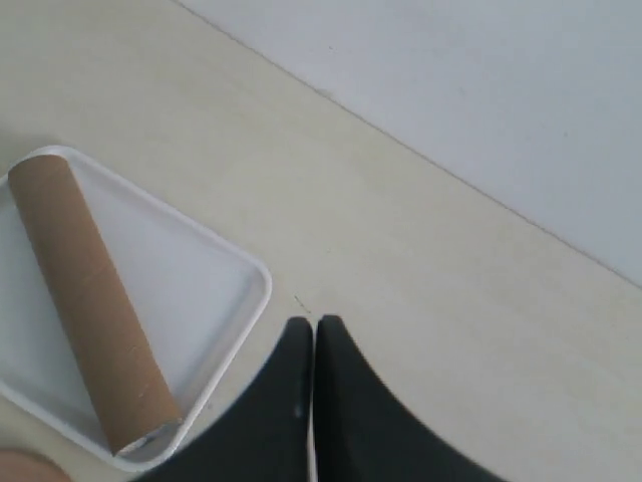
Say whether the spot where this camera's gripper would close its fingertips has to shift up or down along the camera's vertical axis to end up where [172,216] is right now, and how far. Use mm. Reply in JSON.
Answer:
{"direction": "up", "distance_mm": 35}

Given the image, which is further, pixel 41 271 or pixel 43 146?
pixel 43 146

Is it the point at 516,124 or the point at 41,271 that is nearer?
the point at 41,271

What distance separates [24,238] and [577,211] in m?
0.54

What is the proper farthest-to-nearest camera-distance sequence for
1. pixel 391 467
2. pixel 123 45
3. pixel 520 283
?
pixel 123 45 > pixel 520 283 > pixel 391 467

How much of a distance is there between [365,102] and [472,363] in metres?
0.30

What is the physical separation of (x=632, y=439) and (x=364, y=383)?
50.3 cm

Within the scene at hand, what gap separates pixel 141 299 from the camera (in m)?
0.43

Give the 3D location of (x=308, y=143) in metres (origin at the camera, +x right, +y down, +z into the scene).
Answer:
(-0.013, -0.087, 0.560)

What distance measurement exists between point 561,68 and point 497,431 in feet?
1.04

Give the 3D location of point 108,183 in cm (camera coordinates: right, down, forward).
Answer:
(-20.3, -3.5, 48.0)

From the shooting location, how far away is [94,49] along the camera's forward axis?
562mm

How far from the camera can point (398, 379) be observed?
447mm

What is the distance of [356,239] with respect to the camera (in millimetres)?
510

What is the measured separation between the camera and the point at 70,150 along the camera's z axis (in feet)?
1.60

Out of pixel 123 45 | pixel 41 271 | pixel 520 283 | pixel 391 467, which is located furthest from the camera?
pixel 123 45

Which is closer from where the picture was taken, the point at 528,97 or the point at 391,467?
the point at 391,467

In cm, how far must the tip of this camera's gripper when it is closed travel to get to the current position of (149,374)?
28.8

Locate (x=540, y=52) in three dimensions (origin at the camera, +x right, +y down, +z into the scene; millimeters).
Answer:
(184, -139, 416)

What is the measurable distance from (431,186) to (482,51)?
0.17 m

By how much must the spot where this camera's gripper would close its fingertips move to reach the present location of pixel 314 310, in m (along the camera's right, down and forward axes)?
(-0.004, 0.053, 0.342)

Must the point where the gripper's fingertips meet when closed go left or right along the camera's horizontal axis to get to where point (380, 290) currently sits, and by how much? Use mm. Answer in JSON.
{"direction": "right", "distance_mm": 61}

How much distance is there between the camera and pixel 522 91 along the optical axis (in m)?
0.45

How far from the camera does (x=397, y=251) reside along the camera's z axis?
0.51 meters

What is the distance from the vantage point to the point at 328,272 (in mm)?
485

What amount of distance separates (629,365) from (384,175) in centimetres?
31.4

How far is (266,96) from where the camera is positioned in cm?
58.0
